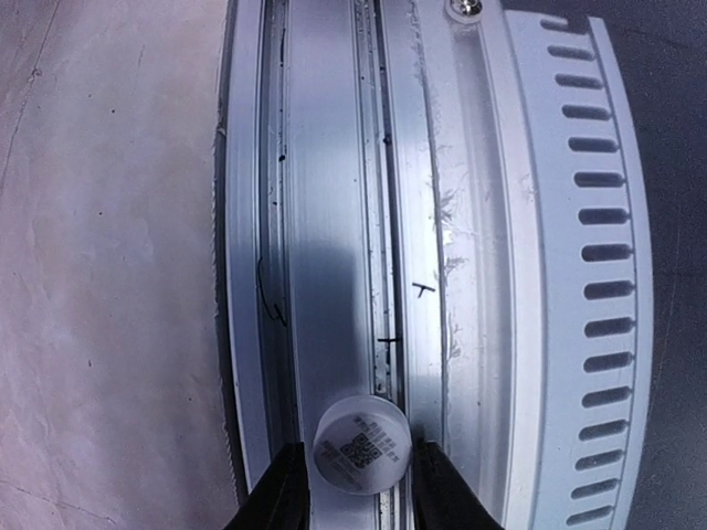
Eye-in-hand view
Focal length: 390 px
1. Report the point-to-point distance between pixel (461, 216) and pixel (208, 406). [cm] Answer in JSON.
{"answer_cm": 9.1}
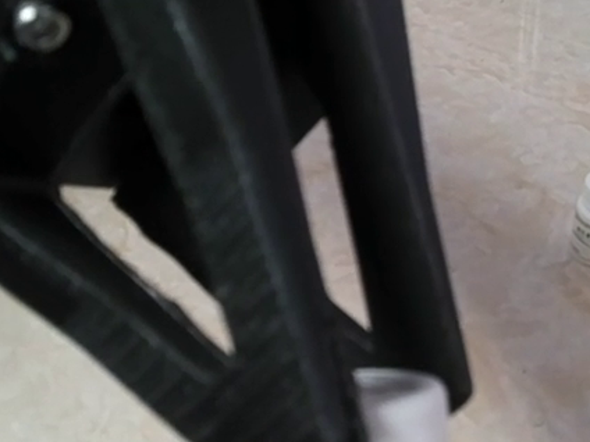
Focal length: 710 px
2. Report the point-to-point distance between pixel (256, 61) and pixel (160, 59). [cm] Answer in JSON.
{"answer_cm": 1.1}
